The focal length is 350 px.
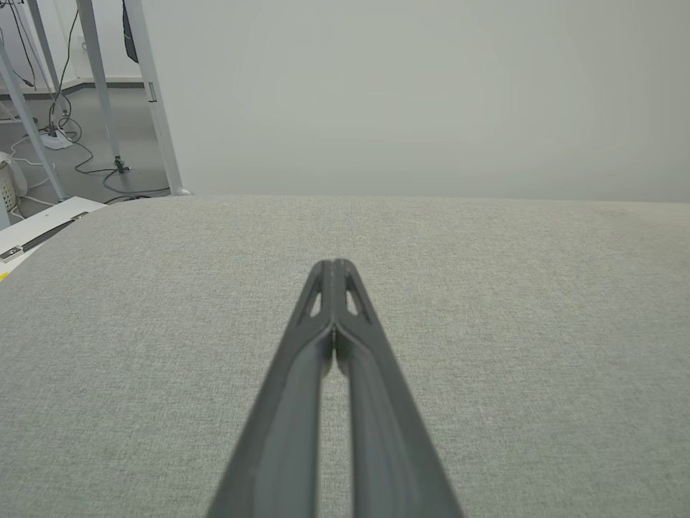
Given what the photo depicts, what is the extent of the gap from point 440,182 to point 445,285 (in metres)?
0.401

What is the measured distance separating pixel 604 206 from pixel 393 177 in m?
0.318

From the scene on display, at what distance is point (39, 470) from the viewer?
0.172 metres

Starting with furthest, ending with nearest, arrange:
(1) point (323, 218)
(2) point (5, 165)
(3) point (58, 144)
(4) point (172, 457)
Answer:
1. (3) point (58, 144)
2. (2) point (5, 165)
3. (1) point (323, 218)
4. (4) point (172, 457)

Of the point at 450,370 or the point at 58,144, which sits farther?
the point at 58,144

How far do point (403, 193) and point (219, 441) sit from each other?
557 millimetres

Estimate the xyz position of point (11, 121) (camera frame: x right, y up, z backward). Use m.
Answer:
(-1.738, 0.718, -1.624)

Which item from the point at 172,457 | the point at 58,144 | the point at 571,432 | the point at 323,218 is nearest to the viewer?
the point at 172,457

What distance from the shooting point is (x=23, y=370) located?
0.218 metres

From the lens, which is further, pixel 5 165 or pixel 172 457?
pixel 5 165

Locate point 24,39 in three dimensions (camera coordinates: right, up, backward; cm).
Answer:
(-170.2, 116.9, -163.4)

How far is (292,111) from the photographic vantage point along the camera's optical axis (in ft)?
1.900

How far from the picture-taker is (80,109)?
72.63 inches

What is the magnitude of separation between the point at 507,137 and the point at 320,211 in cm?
39.4

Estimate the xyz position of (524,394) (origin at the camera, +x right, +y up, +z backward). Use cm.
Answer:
(11.1, -8.4, -22.6)

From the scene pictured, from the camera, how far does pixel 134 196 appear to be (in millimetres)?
1038

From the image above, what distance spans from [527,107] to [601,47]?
0.124 metres

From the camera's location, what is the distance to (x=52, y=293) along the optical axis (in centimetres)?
27.8

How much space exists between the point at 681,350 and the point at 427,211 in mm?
245

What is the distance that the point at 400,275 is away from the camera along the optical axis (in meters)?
0.308

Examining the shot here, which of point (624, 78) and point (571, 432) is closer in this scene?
point (571, 432)

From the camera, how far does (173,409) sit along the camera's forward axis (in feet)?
0.667

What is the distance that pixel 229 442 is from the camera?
0.192m
